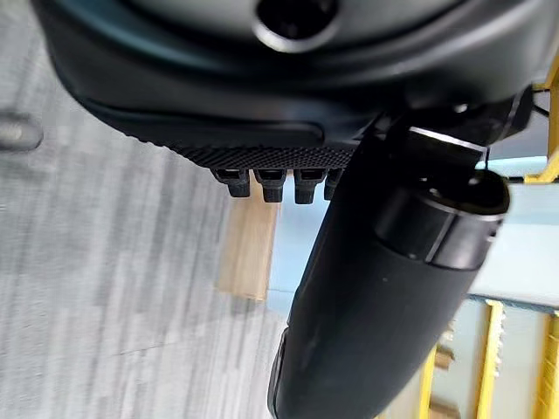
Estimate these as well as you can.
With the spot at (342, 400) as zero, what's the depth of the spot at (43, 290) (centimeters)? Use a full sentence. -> The distance from the camera to the spot at (43, 290) exceeds that to the spot at (342, 400) by 45.9 cm.
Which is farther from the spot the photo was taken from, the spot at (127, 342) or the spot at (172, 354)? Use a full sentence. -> Depth comparison of the spot at (127, 342) and the spot at (172, 354): the farther is the spot at (172, 354).
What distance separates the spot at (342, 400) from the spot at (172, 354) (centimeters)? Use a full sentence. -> The direct distance between the spot at (342, 400) and the spot at (172, 354) works out to 88.7 cm.
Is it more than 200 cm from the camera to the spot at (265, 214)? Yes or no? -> no
